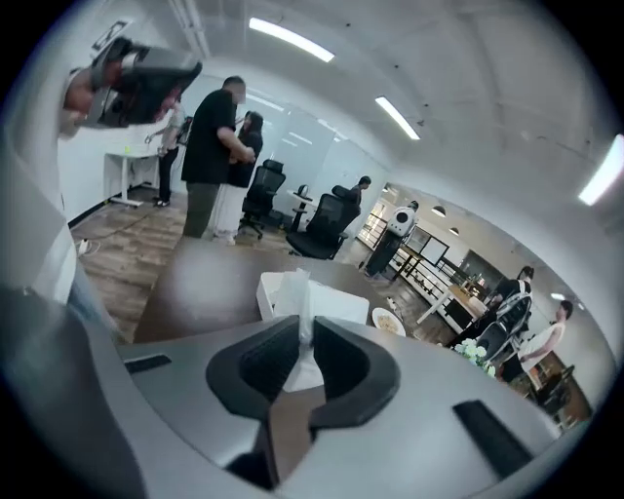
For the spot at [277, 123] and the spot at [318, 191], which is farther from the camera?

The spot at [318, 191].

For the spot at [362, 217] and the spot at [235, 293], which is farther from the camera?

The spot at [362, 217].

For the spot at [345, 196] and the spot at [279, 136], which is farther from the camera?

The spot at [279, 136].

